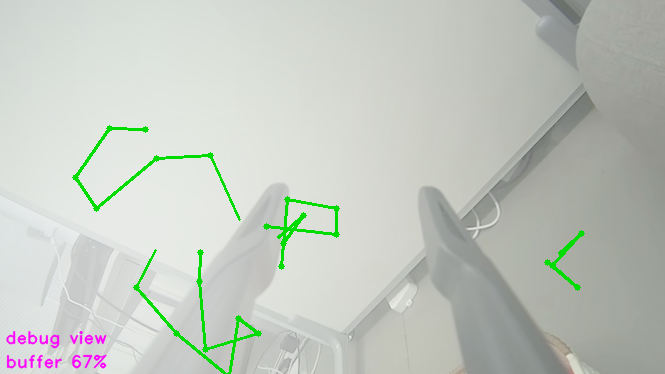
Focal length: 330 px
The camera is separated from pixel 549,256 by 604 millimetres.
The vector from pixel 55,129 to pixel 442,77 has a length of 823 millimetres.
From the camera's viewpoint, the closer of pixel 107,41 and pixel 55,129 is pixel 107,41.
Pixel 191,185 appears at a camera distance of 784 millimetres.
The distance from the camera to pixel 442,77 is 632 millimetres.
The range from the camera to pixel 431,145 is 707 millimetres.
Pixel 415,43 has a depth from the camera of 604 millimetres.
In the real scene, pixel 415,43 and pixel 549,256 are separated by 482 millimetres, point to point.
